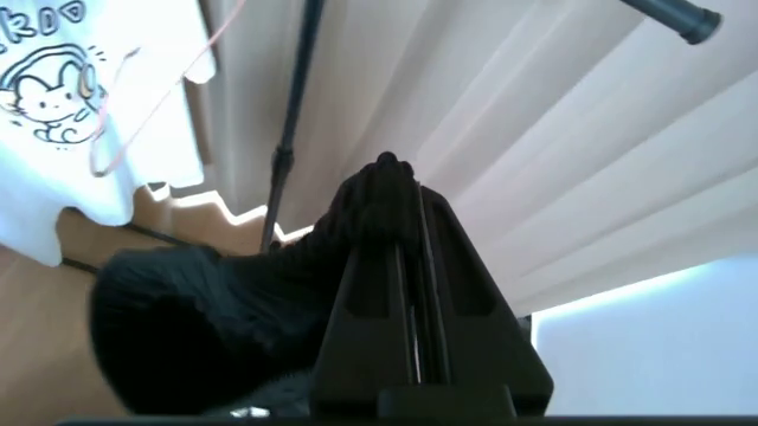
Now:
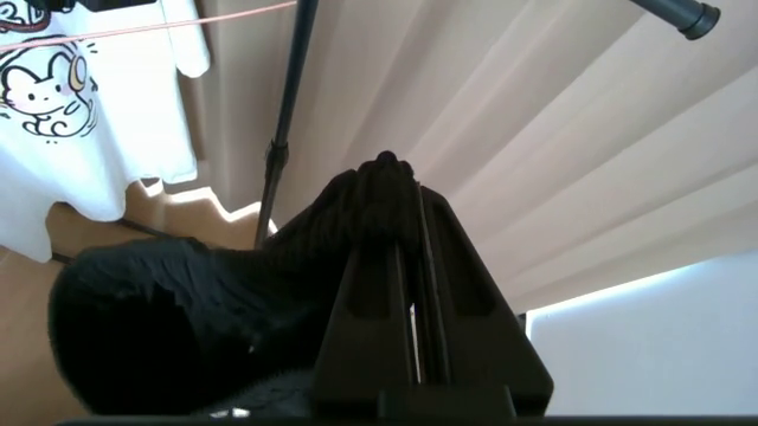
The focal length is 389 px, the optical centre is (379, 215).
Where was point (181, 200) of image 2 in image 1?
[188, 204]
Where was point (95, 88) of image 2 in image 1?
[104, 95]
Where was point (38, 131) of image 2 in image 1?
[49, 138]
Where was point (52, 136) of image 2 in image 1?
[62, 143]
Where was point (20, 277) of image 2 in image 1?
[30, 281]
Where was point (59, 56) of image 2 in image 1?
[69, 64]
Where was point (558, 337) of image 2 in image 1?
[562, 339]
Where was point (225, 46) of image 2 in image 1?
[231, 53]
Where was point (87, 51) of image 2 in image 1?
[95, 59]
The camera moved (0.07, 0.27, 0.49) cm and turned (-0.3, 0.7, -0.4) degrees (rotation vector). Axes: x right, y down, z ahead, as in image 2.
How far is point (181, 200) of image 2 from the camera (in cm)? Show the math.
Match in image 1: (188, 204)
Lens distortion: small
With the camera's turn undone = (188, 204) rotated by (0.3, -0.7, 0.4) degrees = (182, 201)
Parallax in x = 182 − 181 = 1 px, too small to triangulate
Estimated depth ≈ 131.0 cm
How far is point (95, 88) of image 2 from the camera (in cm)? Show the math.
Match in image 1: (104, 95)
Lens distortion: small
With the camera's turn undone = (104, 95) rotated by (0.3, -0.7, 0.4) degrees = (97, 90)
Parallax in x = 97 − 95 = 2 px, too small to triangulate
Estimated depth ≈ 64.8 cm
